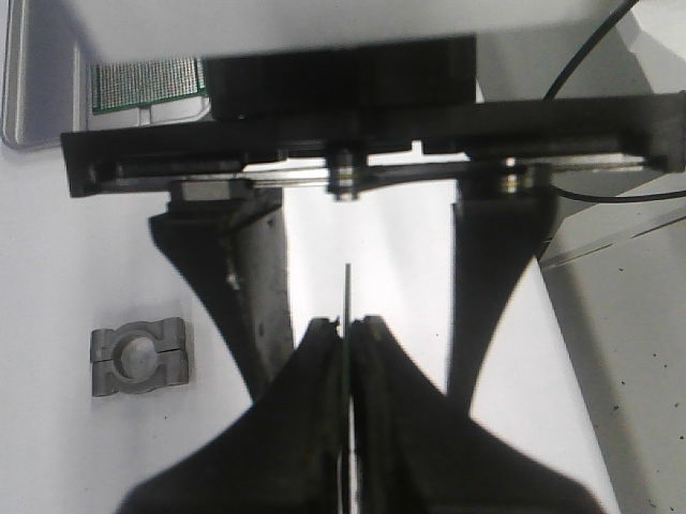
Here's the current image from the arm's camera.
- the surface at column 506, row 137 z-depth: 5in
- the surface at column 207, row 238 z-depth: 5in
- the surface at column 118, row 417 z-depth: 12in
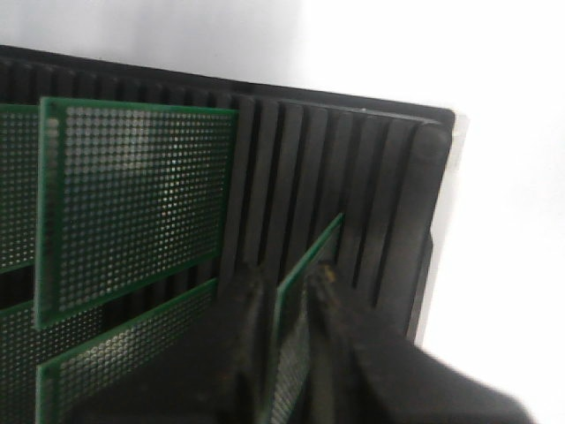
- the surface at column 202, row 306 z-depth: 7in
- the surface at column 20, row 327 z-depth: 6in
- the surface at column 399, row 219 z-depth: 6in
